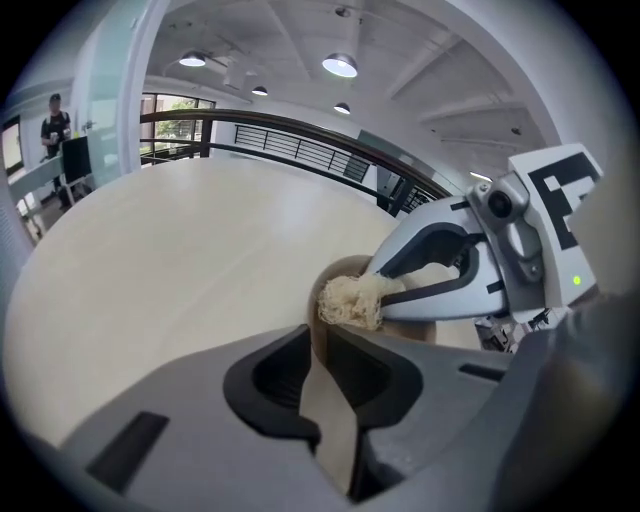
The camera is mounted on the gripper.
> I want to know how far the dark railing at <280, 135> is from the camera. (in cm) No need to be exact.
431 centimeters
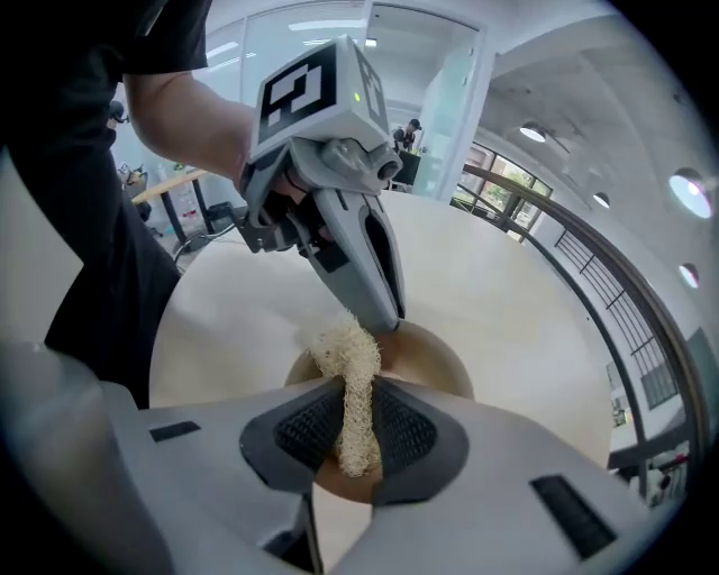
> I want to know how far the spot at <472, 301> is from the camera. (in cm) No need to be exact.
24 centimeters
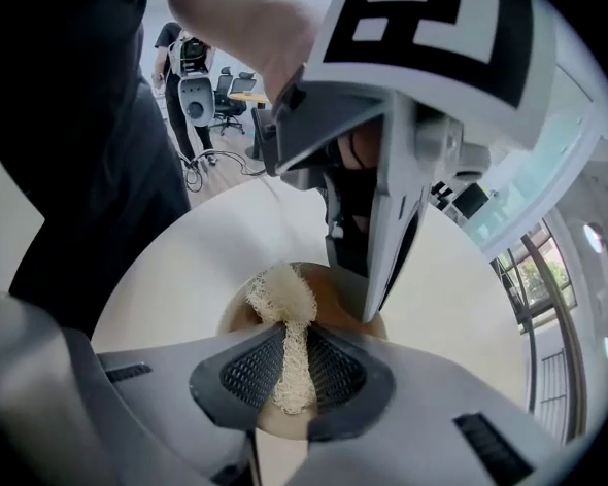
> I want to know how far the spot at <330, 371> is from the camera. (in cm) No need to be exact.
6 centimeters
